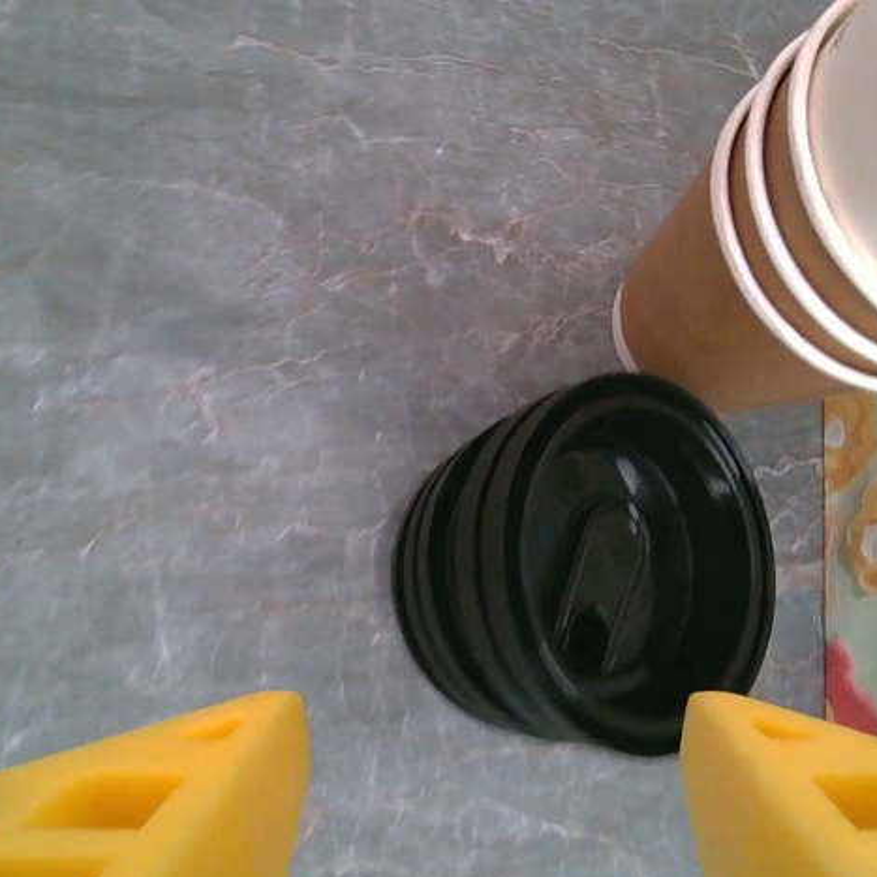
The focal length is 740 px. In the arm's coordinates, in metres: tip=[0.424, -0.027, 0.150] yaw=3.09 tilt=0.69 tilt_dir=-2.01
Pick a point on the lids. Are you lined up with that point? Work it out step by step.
Lids: pixel (588, 562)
Where the gripper would land if lowered vertically: (366, 645)
Offset right in the picture ≈ 0.053 m
Offset up in the picture ≈ 0.023 m
Picture right, in the arm's axes = (cos(yaw), sin(yaw)) = (cos(3.09), sin(3.09)) = (-0.999, 0.052)
Picture up, in the arm's axes = (-sin(yaw), cos(yaw)) = (-0.052, -0.999)
Move = offset right × picture right + offset up × picture up = 0.053 × (-0.999, 0.052) + 0.023 × (-0.052, -0.999) = (-0.054, -0.020) m
Goal = tip + move = (0.424, -0.027) + (-0.054, -0.020) = (0.370, -0.047) m
Length of the move = √((-0.054)² + (-0.020)²) = 0.058 m
Lined up (within 0.02 m)? 0.058 ≥ 0.02, so no
